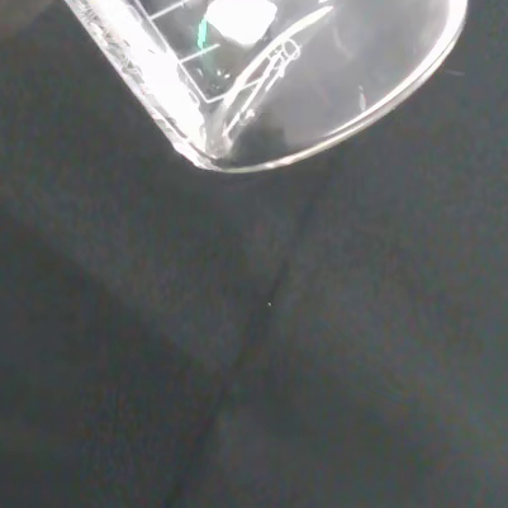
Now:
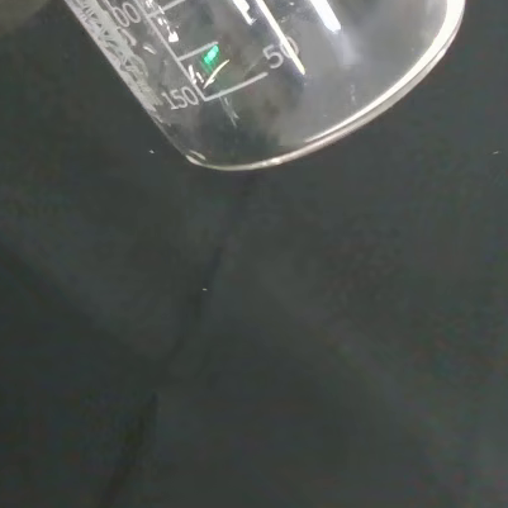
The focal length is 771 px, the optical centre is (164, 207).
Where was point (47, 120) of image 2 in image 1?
[98, 123]
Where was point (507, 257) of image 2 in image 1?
out of view
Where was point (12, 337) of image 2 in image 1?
[60, 347]
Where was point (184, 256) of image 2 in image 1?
[246, 268]
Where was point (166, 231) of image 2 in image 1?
[226, 241]
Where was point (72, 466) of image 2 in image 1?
[126, 490]
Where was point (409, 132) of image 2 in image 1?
[493, 143]
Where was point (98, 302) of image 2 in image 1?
[153, 313]
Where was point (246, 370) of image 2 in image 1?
[317, 394]
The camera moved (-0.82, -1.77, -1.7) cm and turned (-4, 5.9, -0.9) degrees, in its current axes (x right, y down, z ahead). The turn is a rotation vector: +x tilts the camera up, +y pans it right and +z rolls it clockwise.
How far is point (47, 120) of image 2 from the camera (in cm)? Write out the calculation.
Same point in image 1: (98, 123)
Lens distortion: small
With the camera's turn undone = (98, 123) rotated by (4, -5.9, 0.9) degrees = (18, 65)
Disparity in y = 65 − 120 = -55 px
Pixels from centre = 65 − 207 = -142 px
Depth = (focal length × move down − pixels from centre × move ahead) / disparity = (771 × (-1.77) − (-142) × (-1.7)) / (-55) = (-1364.67 − 241.4) / (-55) = -1606.07 / (-55) = 29.2 cm
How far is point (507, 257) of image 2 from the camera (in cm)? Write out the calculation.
Same point in image 1: out of view, so can't triangulate
Estimated depth ≈ 48.4 cm
